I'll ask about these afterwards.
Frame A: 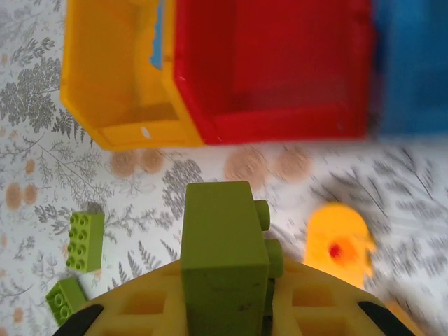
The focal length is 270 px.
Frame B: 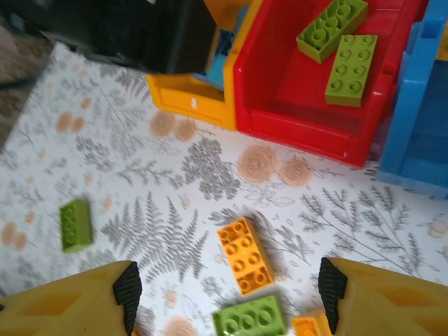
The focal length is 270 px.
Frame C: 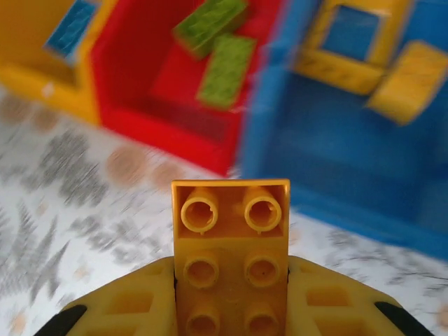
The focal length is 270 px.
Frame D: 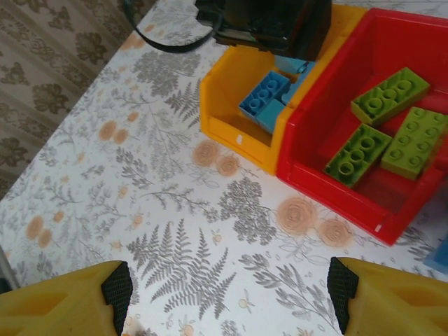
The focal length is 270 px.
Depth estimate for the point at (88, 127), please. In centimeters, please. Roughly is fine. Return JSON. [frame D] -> {"result_cm": 51}
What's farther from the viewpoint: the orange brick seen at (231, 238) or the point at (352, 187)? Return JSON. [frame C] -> {"result": "point at (352, 187)"}
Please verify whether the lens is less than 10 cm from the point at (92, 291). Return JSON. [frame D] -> {"result": true}
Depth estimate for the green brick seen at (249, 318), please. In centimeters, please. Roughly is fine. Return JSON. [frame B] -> {"result_cm": 24}
